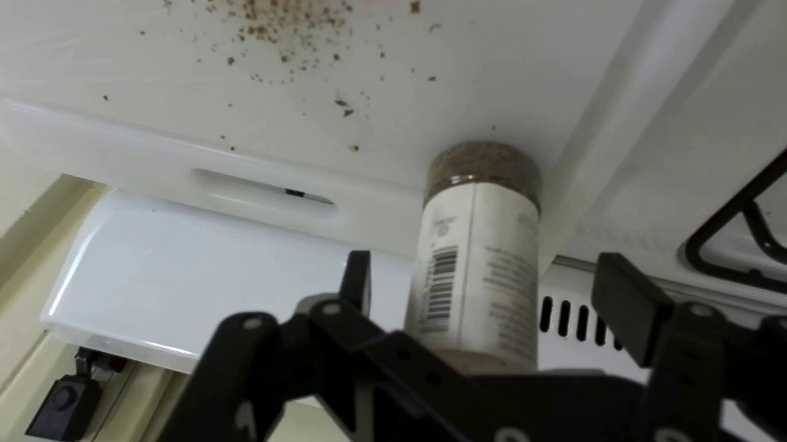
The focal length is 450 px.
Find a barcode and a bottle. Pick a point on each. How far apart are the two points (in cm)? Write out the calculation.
Barcode: at (441, 272), depth: about 14.3 cm
Bottle: at (474, 296), depth: about 13.6 cm
Offset in the image plane: about 1.1 cm
Depth offset = 14.3 - 13.6 = 0.7 cm
Total distance = sqrt(offset in the image plane^2 + depth offset^2) = sqrt(1.1^2 + 0.7^2) = 1.3 cm
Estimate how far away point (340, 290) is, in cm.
13.0
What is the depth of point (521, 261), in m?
0.145
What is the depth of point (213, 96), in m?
0.176
